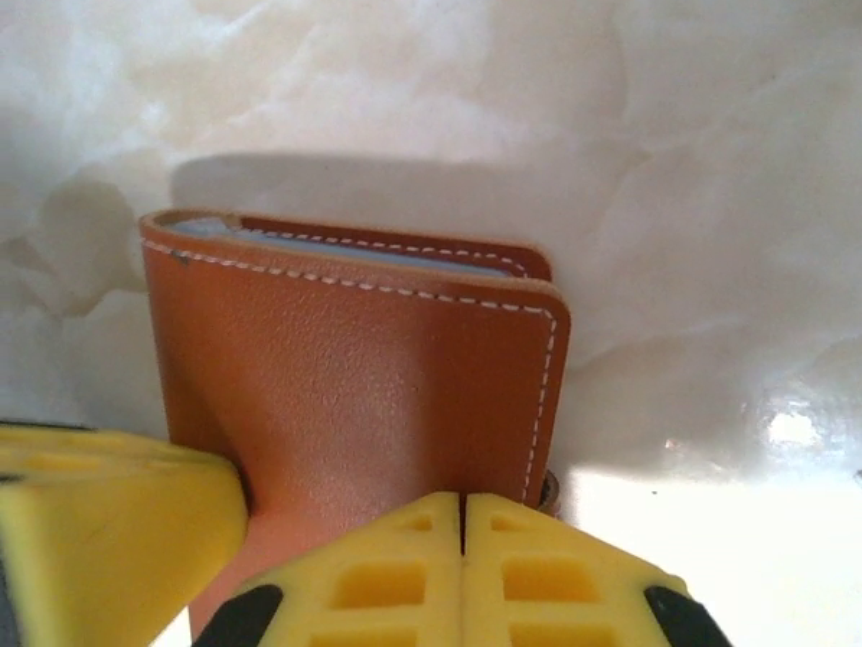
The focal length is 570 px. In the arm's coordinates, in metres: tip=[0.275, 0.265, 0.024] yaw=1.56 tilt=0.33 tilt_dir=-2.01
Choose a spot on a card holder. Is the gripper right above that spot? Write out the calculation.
Card holder: at (361, 386)
Spot straight below the gripper: (491, 464)
Gap right in the image: about -0.017 m
Gap up in the image: about 0.023 m
Image right, in the arm's axes = (cos(yaw), sin(yaw)) = (cos(1.56), sin(1.56)) = (0.011, 1.000)
Image up, in the arm's axes = (-sin(yaw), cos(yaw)) = (-1.000, 0.011)
Move = gap right * image right + gap up * image up = -0.017 * (0.011, 1.000) + 0.023 * (-1.000, 0.011) = (-0.023, -0.017) m
New position = tip + move = (0.275, 0.265) + (-0.023, -0.017) = (0.252, 0.248) m
Distance to move = sqrt((-0.023)^2 + (-0.017)^2) = 0.029 m
Lined up (within 0.02 m)? 0.029 >= 0.02, so no
